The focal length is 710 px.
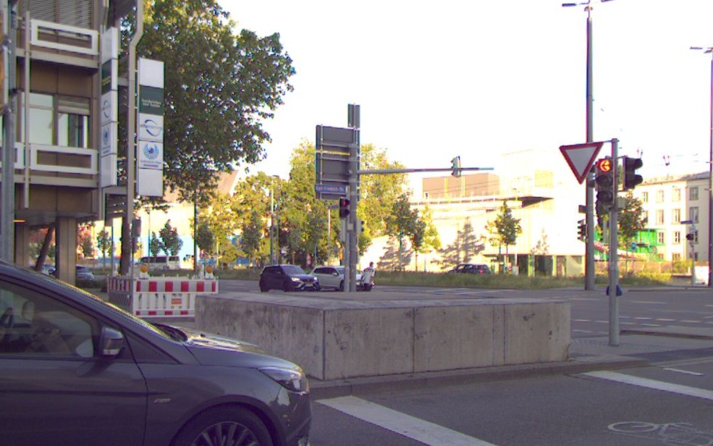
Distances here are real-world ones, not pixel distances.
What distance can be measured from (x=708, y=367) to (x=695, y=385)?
146cm

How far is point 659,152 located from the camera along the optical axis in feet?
141

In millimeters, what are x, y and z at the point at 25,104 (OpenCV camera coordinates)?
(-12959, -4453, 27075)

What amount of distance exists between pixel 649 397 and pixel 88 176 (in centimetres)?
2087

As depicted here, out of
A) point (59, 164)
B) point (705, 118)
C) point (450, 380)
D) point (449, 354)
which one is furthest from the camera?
point (705, 118)

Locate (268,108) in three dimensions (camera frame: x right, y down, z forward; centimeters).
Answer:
(-435, -540, 3505)

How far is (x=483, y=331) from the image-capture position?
8969 millimetres

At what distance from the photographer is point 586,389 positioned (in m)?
7.94

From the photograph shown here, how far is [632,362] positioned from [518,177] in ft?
235

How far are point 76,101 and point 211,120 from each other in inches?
340

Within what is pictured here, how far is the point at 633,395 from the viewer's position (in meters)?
7.61

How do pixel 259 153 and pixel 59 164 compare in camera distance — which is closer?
pixel 59 164

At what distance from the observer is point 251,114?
117ft

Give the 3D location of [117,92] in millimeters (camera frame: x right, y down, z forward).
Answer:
(-9264, -4869, 27142)

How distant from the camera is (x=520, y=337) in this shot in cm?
927

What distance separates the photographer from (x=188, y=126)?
34078 mm

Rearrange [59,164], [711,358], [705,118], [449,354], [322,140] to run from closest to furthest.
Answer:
[449,354]
[711,358]
[59,164]
[322,140]
[705,118]

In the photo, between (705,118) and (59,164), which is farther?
(705,118)

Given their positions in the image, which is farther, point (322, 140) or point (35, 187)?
point (322, 140)

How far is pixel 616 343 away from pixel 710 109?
129 feet

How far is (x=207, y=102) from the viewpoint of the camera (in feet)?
114

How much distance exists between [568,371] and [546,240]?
240ft

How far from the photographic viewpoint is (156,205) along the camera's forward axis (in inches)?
2055
